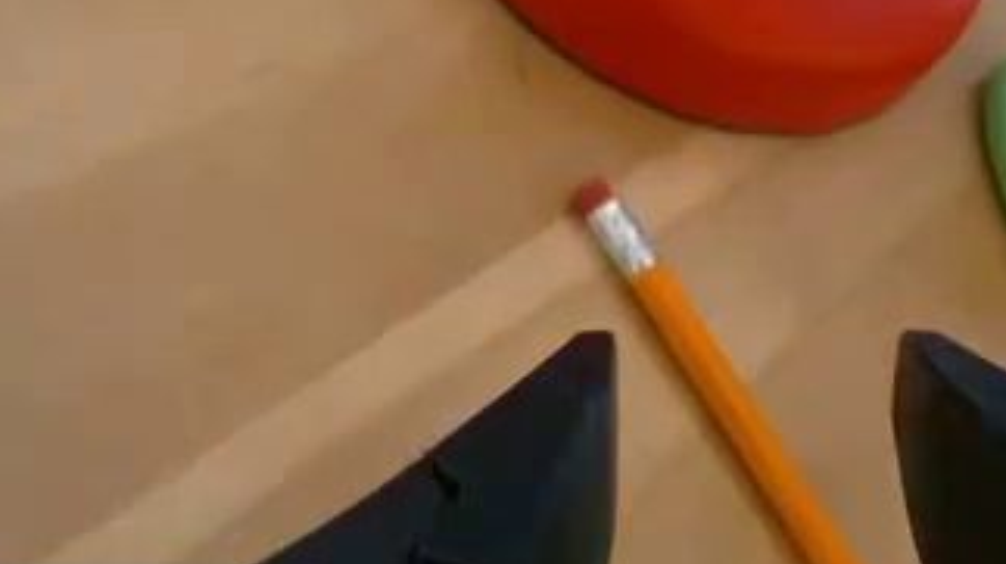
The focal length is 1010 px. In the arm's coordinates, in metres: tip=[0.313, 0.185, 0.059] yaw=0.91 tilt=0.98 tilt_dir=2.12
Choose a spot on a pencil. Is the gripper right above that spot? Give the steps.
Pencil: pixel (724, 400)
Spot straight below the gripper: (513, 517)
Gap right in the picture ≈ 0.037 m
Gap up in the picture ≈ 0.024 m
Picture right, in the arm's axes = (cos(yaw), sin(yaw)) = (cos(0.91), sin(0.91)) = (0.614, 0.790)
Picture up, in the arm's axes = (-sin(yaw), cos(yaw)) = (-0.790, 0.614)
Move = gap right · picture right + gap up · picture up = 0.037 · (0.614, 0.790) + 0.024 · (-0.790, 0.614) = (0.004, 0.044) m
Goal = tip + move = (0.313, 0.185) + (0.004, 0.044) = (0.317, 0.229) m
Length of the move = √(0.004² + 0.044²) = 0.044 m
Lined up (within 0.02 m)? 0.044 ≥ 0.02, so no
